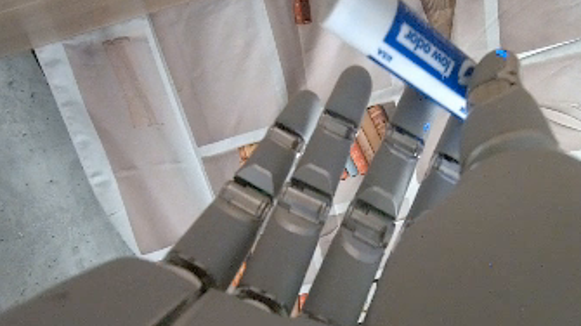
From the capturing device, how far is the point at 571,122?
22.03 inches

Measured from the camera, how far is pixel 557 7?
540 millimetres

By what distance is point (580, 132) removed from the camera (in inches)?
22.01

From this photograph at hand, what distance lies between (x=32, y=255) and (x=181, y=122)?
32.4 centimetres

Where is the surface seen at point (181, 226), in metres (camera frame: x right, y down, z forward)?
(-0.199, 0.114, 0.757)

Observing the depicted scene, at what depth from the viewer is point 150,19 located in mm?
672

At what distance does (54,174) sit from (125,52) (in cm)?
27.1

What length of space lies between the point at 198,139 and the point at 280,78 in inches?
6.91

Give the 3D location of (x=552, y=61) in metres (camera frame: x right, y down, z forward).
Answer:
(0.395, -0.142, 0.553)

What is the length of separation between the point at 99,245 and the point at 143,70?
1.202ft

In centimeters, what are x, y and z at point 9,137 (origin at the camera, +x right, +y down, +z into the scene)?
(-45.7, -3.0, 73.9)

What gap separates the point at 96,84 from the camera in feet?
2.37

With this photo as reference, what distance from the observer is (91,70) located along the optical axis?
0.72 metres

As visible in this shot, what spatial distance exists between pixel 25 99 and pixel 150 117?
0.24 m

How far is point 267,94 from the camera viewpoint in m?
0.67

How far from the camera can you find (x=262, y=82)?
0.66 metres

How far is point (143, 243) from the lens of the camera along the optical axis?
735mm
